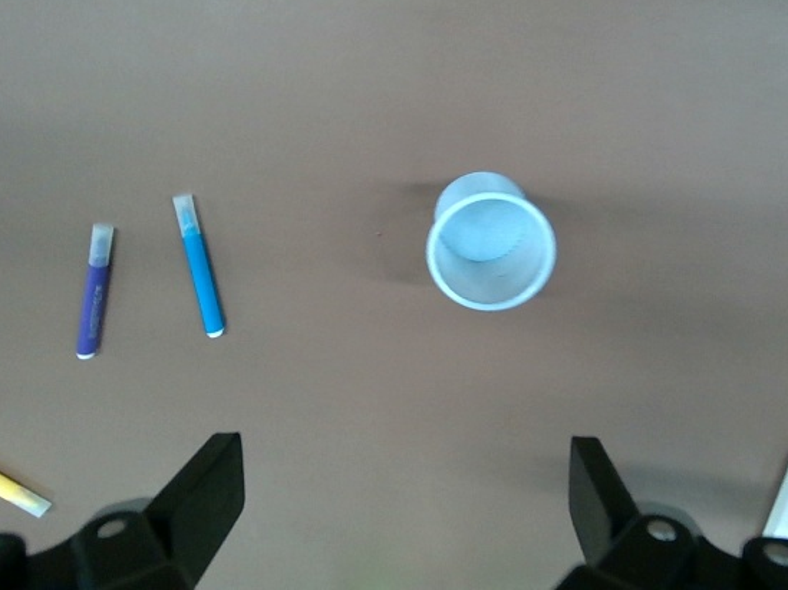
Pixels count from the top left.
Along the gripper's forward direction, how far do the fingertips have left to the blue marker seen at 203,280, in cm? 33.1 cm.
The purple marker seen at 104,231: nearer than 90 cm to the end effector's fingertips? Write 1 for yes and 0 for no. 1
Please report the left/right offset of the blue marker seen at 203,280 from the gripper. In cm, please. Left: 20.5 cm.
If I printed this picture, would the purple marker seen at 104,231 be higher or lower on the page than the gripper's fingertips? Higher.
